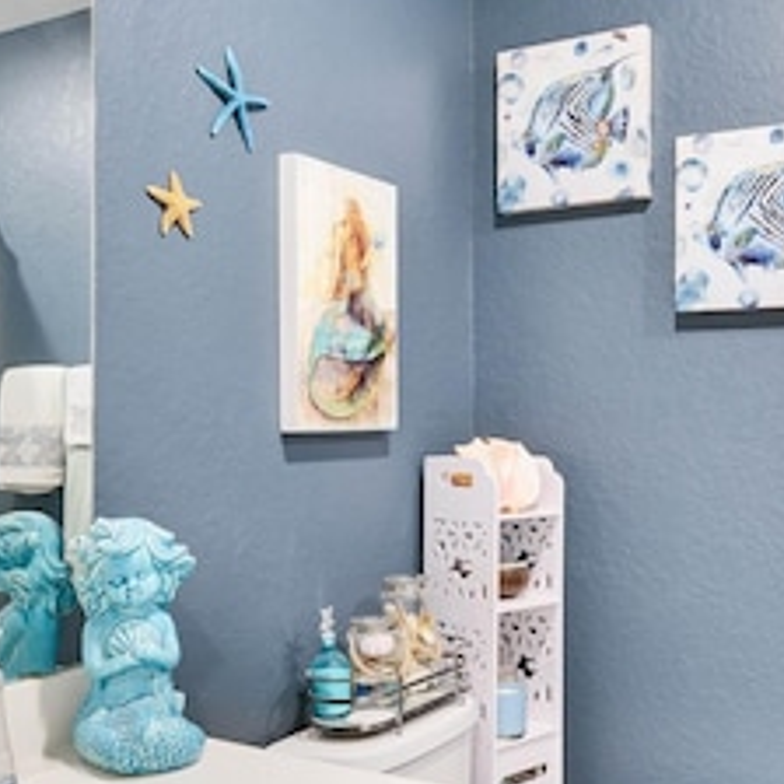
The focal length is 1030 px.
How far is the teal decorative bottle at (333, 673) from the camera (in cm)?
166.8
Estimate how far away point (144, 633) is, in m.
1.243
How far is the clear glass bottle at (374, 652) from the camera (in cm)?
176.6
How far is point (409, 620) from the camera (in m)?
1.864
